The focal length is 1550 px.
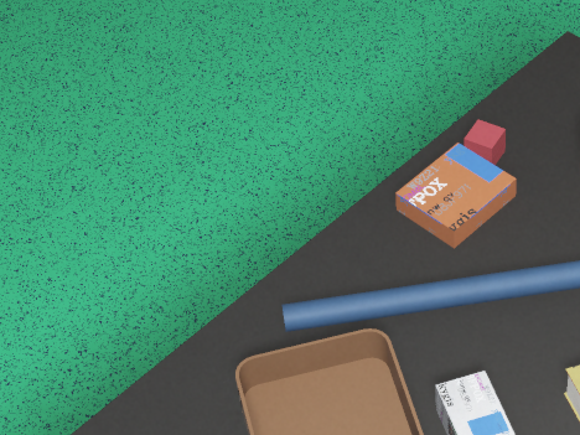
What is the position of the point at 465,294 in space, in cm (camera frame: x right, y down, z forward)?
(15.4, 6.7, 135.7)

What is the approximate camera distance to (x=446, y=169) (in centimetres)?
145.4

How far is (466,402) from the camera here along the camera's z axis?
1262 mm

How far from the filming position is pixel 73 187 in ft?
8.574

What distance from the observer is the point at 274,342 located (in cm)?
136.6

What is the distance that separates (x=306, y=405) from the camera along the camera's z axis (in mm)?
1314

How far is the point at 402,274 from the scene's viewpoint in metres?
1.405

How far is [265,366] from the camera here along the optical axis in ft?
4.321

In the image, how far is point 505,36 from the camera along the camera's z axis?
2.775m

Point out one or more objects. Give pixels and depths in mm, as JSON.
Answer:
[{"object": "block", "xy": [486, 140], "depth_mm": 1468}, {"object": "hammer", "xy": [492, 286], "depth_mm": 1357}]
